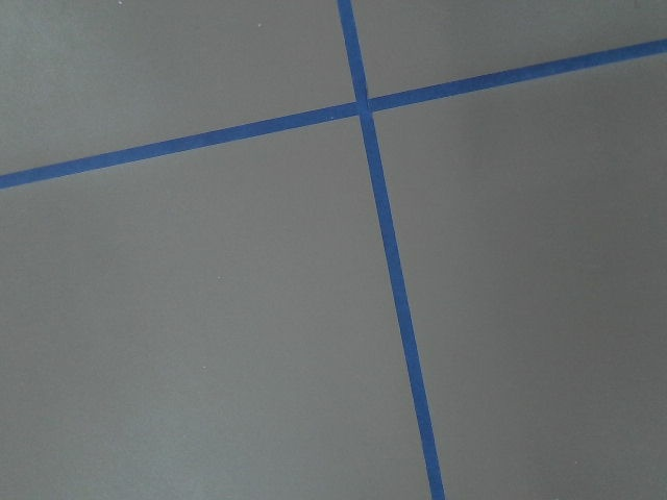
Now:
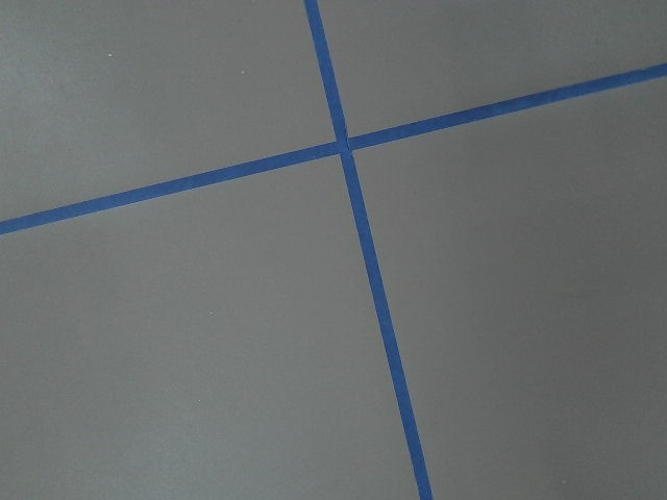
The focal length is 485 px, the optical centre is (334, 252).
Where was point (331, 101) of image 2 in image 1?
[352, 59]
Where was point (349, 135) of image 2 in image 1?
[369, 96]
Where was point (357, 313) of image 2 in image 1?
[372, 283]
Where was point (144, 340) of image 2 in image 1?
[148, 304]
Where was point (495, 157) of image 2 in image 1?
[522, 125]
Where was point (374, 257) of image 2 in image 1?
[391, 226]
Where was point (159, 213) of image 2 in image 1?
[168, 171]
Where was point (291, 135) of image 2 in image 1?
[308, 94]
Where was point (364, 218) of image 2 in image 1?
[382, 184]
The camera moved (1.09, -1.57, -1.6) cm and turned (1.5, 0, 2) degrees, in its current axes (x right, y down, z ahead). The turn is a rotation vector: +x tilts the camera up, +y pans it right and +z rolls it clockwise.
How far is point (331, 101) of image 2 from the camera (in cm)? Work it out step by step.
Match in image 1: (352, 59)
Lens distortion: small
Without the rotation = (352, 59) rotated by (-1.5, 0, -2) degrees = (345, 73)
Parallax in y = 73 - 101 = -28 px
Pixels from centre = 73 - 252 = -179 px
Depth = (focal length * move down - pixels from centre * move ahead) / parallax = (485 * (-1.57) - (-179) * (-1.6)) / (-28) = (-761.45 - 286.4) / (-28) = -1047.85 / (-28) = 37.4 cm
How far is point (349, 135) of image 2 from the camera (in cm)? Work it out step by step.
Match in image 1: (369, 96)
Lens distortion: small
Without the rotation = (369, 96) rotated by (-1.5, 0, -2) degrees = (364, 109)
Parallax in y = 109 - 135 = -26 px
Pixels from centre = 109 - 252 = -143 px
Depth = (focal length * move down - pixels from centre * move ahead) / parallax = (485 * (-1.57) - (-143) * (-1.6)) / (-26) = (-761.45 - 228.8) / (-26) = -990.25 / (-26) = 38.1 cm
